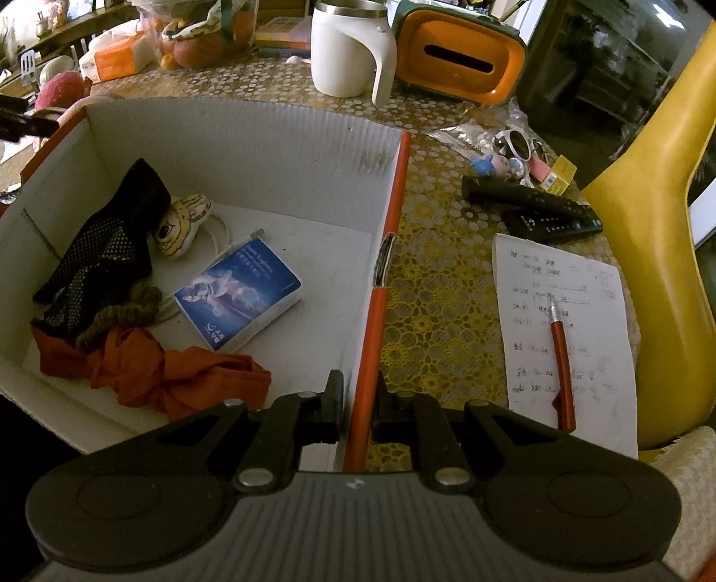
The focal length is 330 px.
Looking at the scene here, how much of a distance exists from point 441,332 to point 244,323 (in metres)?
0.14

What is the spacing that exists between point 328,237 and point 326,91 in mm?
262

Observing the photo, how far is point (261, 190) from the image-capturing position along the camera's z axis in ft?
0.84

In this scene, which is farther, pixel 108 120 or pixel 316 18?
pixel 316 18

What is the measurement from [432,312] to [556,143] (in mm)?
1970

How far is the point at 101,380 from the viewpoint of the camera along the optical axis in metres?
0.17

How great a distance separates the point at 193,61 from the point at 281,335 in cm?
48.6

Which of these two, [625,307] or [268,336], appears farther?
[625,307]

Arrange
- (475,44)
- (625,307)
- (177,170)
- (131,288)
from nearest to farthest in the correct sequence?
1. (131,288)
2. (177,170)
3. (625,307)
4. (475,44)

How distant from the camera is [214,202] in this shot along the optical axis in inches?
10.73

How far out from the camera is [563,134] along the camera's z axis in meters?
1.62

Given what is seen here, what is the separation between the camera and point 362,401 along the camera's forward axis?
9.4 cm

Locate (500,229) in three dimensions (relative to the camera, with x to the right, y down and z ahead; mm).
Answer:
(149, -70, 316)

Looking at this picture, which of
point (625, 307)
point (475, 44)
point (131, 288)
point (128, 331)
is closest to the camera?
point (128, 331)

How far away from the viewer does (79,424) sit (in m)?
0.17

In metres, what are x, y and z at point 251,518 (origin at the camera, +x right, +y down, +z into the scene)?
(-0.017, 0.035, 0.044)

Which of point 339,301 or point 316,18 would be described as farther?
point 316,18

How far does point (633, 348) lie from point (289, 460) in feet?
1.30

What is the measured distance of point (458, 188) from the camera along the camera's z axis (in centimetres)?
33.6

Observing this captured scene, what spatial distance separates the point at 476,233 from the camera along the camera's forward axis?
1.011 ft

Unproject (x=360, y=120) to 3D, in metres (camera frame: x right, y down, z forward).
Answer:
(0.004, -0.112, 0.191)

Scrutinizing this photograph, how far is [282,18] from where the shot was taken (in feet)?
1.51

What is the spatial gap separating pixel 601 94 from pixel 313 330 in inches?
107.15
